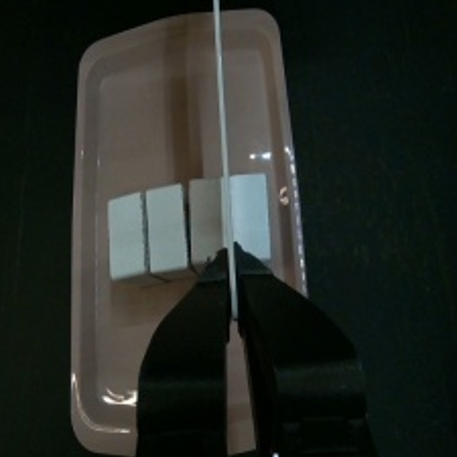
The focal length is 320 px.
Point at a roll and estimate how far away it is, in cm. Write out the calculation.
Position in the image: (167, 234)
Edges: (149, 234), (185, 231)
Apparent size = sqrt((185 - 149)^2 + (234 - 231)^2) = 36 px
Physical size: about 2.1 cm
Distance = focal length * physical size / apparent size = 320 * 2.1 / 36 = 18.7 cm
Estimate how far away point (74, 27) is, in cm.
26.7
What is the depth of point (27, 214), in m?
0.238
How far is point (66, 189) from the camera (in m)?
0.238
